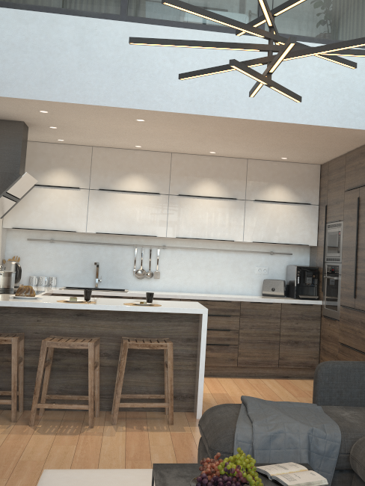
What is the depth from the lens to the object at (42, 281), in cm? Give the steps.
Edges: (28, 280), (56, 282)
Physical size parallel to the image plane ~ 30.6 cm
Apparent size = sqrt((56 - 28)**2 + (282 - 280)**2) = 28 px
Focal length ~ 660 px
Depth = focal length * physical size / apparent size = 660 * 30.6 / 28 = 721.3 cm
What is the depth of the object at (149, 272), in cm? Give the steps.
Edges: (142, 247), (142, 278)
Physical size parallel to the image plane ~ 35.2 cm
Apparent size = 278 - 247 = 31 px
Depth = focal length * physical size / apparent size = 660 * 35.2 / 31 = 749.4 cm
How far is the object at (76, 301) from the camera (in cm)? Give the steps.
Edges: (56, 300), (96, 302)
Physical size parallel to the image plane ~ 31.5 cm
Apparent size = sqrt((96 - 56)**2 + (302 - 300)**2) = 40 px
Depth = focal length * physical size / apparent size = 660 * 31.5 / 40 = 519.8 cm
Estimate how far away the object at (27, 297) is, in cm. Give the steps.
Edges: (13, 297), (42, 298)
Physical size parallel to the image plane ~ 23.3 cm
Apparent size = sqrt((42 - 13)**2 + (298 - 297)**2) = 29 px
Depth = focal length * physical size / apparent size = 660 * 23.3 / 29 = 530.3 cm
